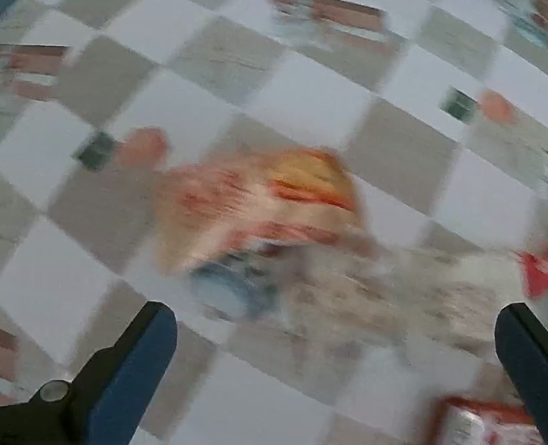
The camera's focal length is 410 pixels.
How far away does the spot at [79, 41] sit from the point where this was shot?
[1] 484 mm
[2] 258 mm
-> 2
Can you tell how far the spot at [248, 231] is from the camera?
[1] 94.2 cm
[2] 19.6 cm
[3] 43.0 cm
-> 2
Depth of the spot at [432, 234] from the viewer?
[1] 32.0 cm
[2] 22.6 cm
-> 2
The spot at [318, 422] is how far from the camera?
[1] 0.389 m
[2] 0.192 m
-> 2
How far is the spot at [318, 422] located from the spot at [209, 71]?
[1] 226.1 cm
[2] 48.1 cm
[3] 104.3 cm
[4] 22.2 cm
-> 4
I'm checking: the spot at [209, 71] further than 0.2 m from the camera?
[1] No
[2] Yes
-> 2
